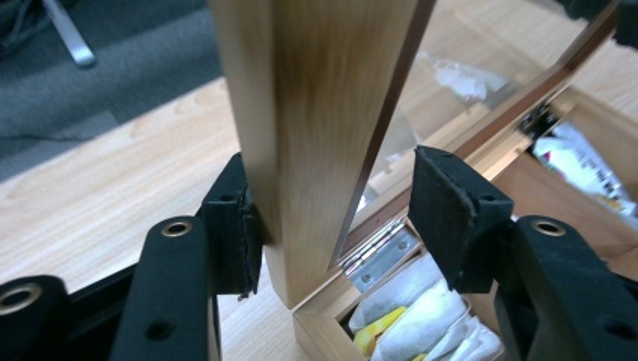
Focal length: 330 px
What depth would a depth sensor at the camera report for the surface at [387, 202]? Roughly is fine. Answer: 15 cm.
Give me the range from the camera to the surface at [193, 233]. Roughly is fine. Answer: 7 cm.
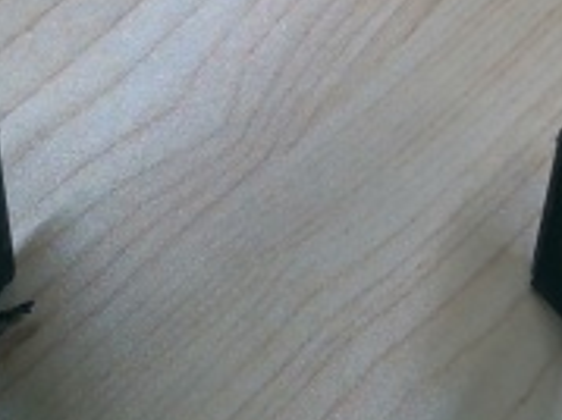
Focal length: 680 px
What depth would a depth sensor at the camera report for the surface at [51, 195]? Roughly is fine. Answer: 10 cm.
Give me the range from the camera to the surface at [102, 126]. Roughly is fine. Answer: 11 cm.
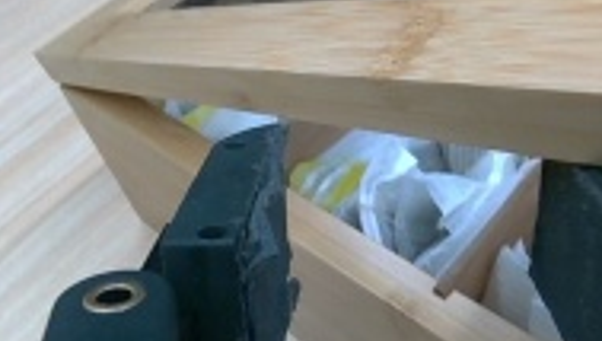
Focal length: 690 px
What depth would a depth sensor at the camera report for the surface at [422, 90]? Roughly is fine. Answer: 11 cm.
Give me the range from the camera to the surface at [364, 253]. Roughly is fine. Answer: 17 cm.
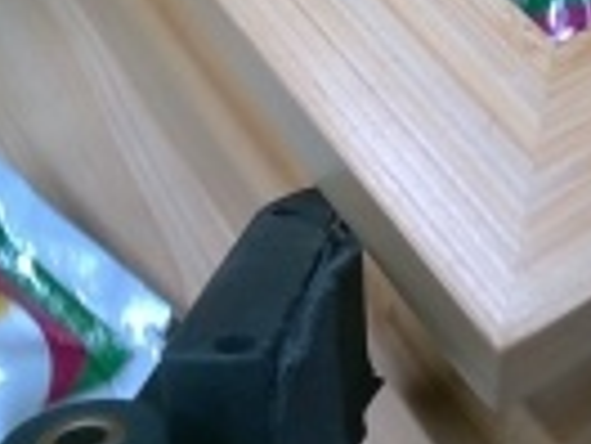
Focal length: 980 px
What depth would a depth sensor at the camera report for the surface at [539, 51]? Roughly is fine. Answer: 9 cm.
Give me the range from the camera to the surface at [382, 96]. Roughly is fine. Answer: 9 cm.
